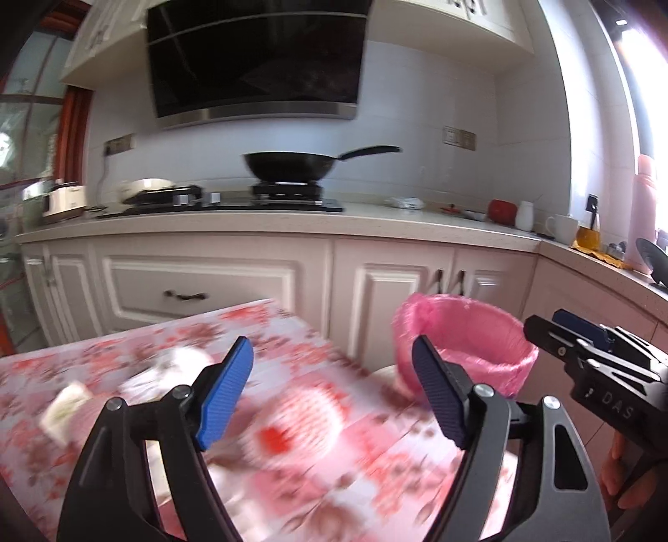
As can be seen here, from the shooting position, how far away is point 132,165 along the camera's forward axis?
95.8 cm

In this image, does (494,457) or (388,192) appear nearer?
(494,457)

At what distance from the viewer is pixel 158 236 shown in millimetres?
531

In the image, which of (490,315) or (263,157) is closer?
(490,315)

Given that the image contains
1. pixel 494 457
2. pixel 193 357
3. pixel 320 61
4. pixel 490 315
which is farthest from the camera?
pixel 320 61

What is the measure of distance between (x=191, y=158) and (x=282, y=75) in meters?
0.566

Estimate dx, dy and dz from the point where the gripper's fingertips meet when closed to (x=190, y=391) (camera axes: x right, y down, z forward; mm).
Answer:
(-48, 5, -59)

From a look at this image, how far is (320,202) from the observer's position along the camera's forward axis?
714 millimetres

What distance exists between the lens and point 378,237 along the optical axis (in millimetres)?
554

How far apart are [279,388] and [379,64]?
127.6cm

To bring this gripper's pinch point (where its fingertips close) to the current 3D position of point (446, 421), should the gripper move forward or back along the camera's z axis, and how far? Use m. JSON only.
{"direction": "back", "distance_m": 0.057}

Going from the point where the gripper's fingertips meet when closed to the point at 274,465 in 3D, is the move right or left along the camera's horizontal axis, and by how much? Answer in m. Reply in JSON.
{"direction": "left", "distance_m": 0.053}

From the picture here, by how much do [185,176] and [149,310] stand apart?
27.98 inches

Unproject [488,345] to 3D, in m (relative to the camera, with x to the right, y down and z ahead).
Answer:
(0.314, 0.145, 0.439)

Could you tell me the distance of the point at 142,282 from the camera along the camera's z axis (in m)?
0.577

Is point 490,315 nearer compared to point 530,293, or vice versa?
point 490,315

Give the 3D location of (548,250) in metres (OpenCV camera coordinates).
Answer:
(0.583, -0.065, 0.513)

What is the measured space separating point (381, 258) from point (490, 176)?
0.946 m

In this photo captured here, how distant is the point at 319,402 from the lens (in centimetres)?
21.6

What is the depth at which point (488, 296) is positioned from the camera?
0.622m

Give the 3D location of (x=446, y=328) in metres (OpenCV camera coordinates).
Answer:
(0.231, 0.110, 0.482)

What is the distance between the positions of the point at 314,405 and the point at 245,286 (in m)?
0.434

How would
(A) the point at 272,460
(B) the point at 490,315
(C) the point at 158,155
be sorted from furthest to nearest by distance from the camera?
(C) the point at 158,155 → (B) the point at 490,315 → (A) the point at 272,460

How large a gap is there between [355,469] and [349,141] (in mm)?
1105

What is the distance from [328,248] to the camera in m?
0.564

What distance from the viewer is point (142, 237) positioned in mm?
530

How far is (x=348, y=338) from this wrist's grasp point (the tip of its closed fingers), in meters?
0.534
